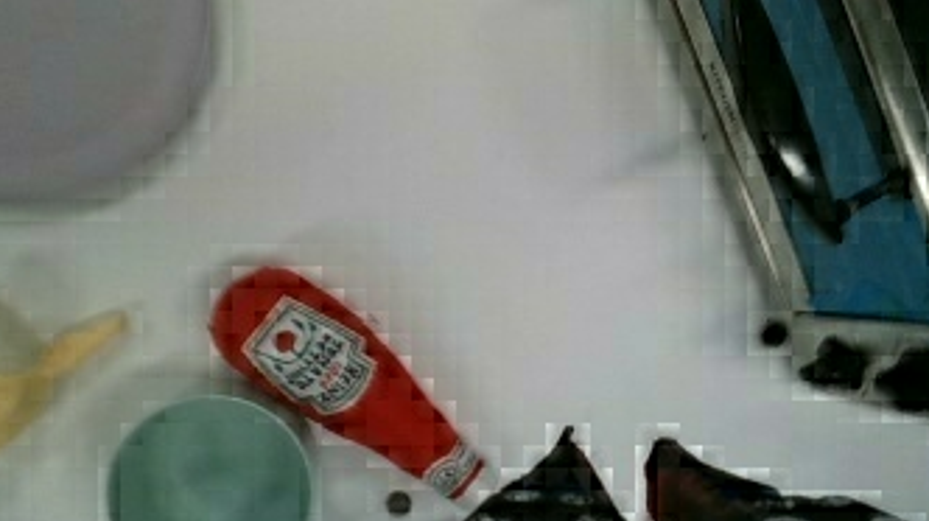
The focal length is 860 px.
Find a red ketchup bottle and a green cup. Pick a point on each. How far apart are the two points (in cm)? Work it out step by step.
Red ketchup bottle: at (334, 376), depth ≈ 44.3 cm
Green cup: at (208, 488), depth ≈ 46.2 cm
Difference across the image ≈ 9.3 cm
Depth difference = 46.2 − 44.3 = 1.9 cm
Distance = √(difference across the image² + depth difference²) = √(9.3² + 1.9²) = 9.5 cm
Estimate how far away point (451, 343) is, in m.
0.466
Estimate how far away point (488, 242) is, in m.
0.467
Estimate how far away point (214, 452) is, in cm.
46.2
